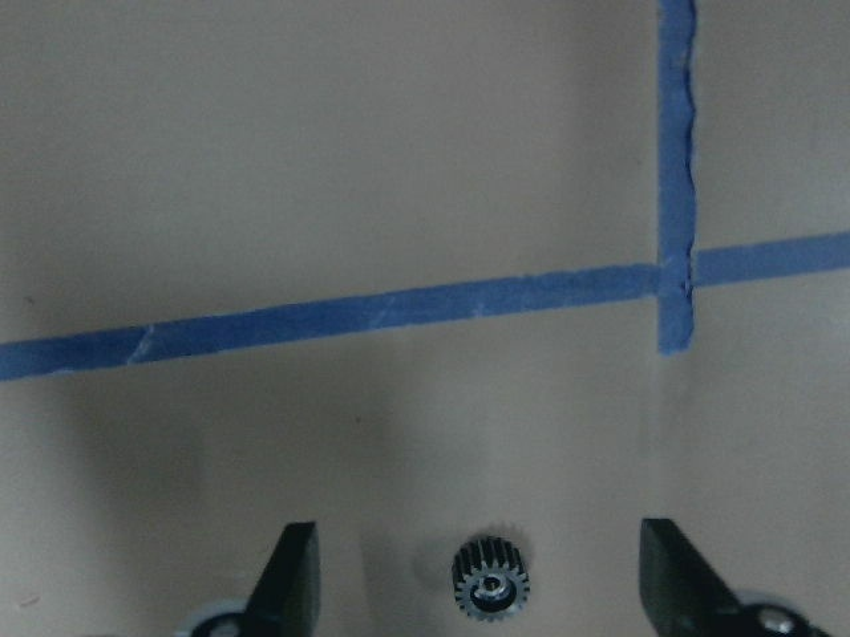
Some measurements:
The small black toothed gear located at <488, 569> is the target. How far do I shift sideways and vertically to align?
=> 0.2in to the right, then 0.6in down
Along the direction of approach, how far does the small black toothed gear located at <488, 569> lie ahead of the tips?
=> about 0.5in
